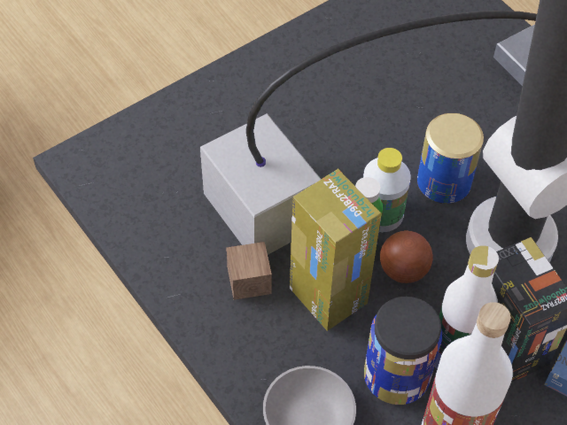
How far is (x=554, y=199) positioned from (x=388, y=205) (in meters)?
0.219

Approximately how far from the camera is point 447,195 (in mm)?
1484

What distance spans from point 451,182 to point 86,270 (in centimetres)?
108.3

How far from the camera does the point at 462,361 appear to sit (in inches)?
44.45

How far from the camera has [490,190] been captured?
151.8 centimetres

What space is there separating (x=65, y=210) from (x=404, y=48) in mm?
1021

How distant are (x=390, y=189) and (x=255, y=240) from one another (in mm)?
181

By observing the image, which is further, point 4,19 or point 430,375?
point 4,19

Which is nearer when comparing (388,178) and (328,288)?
(328,288)

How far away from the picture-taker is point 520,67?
1.602 metres

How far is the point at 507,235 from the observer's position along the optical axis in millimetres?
1401

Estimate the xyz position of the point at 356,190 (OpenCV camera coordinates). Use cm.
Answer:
(8.3, -2.5, 126.2)

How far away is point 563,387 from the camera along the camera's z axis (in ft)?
4.391

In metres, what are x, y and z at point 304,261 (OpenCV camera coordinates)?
(0.025, 0.059, 1.334)

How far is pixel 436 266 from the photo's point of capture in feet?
4.756

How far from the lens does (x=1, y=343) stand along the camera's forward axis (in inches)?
87.69

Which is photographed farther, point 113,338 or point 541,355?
point 113,338

